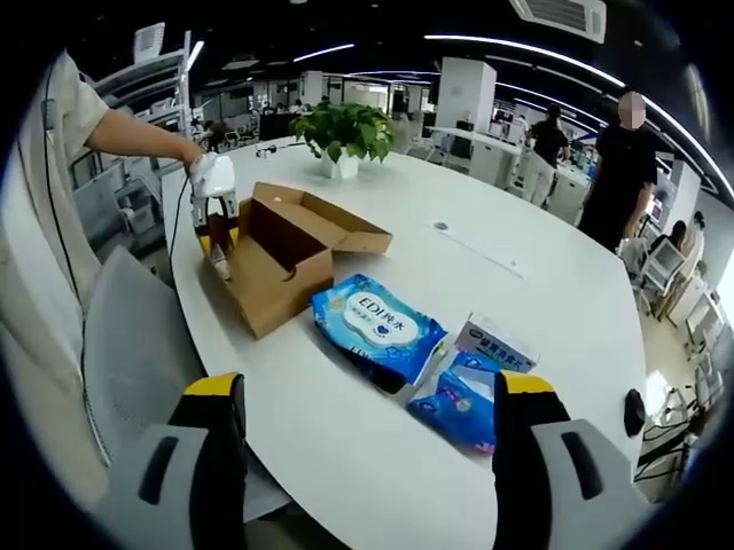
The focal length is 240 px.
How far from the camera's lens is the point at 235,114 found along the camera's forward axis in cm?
445.1

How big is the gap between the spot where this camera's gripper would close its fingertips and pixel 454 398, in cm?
14.9

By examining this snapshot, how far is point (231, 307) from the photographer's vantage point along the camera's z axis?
1.193 ft

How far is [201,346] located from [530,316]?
0.571m

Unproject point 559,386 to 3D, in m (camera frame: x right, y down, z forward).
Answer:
(0.304, 0.185, 0.261)

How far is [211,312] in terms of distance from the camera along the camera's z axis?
35.1cm

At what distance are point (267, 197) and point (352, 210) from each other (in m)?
0.232

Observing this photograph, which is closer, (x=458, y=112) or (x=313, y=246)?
(x=313, y=246)

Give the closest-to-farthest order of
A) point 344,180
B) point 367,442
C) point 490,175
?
1. point 367,442
2. point 344,180
3. point 490,175

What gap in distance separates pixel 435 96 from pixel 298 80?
3.579 meters

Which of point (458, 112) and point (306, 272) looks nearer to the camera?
point (306, 272)

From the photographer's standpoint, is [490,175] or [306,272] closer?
[306,272]

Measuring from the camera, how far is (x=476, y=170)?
9.176 ft

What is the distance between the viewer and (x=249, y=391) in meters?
0.259

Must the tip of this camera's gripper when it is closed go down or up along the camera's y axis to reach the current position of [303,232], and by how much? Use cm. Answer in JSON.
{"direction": "up", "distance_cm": 12.0}

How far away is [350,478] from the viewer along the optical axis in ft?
0.622

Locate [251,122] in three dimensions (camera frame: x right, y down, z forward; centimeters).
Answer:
(-279.4, -357.8, 449.8)

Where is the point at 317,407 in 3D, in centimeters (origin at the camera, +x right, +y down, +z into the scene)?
(-6.2, 16.6, 25.6)

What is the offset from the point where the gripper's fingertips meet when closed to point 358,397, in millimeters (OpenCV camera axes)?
(-24, 102, 143)

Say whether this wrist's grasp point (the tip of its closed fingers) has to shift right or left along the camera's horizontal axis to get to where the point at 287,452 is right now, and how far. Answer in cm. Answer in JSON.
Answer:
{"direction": "left", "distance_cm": 10.3}

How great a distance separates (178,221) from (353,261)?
623mm

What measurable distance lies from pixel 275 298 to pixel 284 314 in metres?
0.039

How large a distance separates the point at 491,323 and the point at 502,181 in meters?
3.277

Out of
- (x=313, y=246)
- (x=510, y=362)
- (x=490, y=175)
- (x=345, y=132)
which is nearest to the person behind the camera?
(x=510, y=362)

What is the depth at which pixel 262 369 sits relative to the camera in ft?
0.940

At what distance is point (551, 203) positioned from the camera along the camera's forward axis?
216.9 centimetres

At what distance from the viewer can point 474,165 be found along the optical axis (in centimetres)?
279.1
